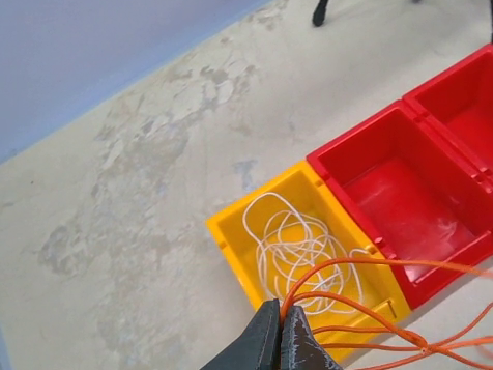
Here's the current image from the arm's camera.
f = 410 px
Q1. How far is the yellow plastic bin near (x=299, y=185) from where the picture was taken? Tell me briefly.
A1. The yellow plastic bin near (x=299, y=185) lies at roughly 17 inches from the camera.

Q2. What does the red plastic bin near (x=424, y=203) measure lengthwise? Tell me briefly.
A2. The longest visible dimension of the red plastic bin near (x=424, y=203) is 7 inches.

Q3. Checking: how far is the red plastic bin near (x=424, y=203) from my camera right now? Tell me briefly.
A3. The estimated depth of the red plastic bin near (x=424, y=203) from the camera is 18 inches.

